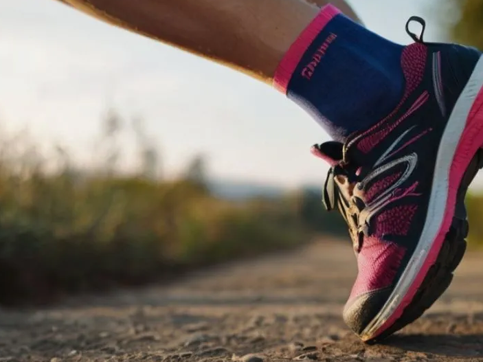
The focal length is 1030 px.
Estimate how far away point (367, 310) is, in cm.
85.9
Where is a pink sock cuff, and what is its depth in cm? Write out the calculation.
Position in the image: (301, 47)
Edge pixels: (275, 86), (331, 5)
Span in pixels = √((331 - 275)² + (86 - 5)²) = 98 px
Real span ≈ 8.4 cm
Depth = focal length · real span / span in pixels = 1030 · 8.4 / 98 = 88.3 cm
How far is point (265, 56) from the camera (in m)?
0.868
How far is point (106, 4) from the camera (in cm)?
88.1
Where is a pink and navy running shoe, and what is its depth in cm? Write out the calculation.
Position in the image: (417, 177)
Edge pixels: (361, 335), (465, 47)
Span in pixels = √((465 - 361)² + (335 - 47)²) = 306 px
Real span ≈ 26.2 cm
Depth = focal length · real span / span in pixels = 1030 · 26.2 / 306 = 88.2 cm
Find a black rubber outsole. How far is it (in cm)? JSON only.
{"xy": [460, 224], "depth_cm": 86.1}
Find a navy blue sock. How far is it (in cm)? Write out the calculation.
Position in the image: (341, 74)
Edge pixels: (293, 43), (394, 108)
Span in pixels = √((394 - 293)² + (108 - 43)²) = 120 px
Real span ≈ 10.2 cm
Depth = focal length · real span / span in pixels = 1030 · 10.2 / 120 = 87.5 cm
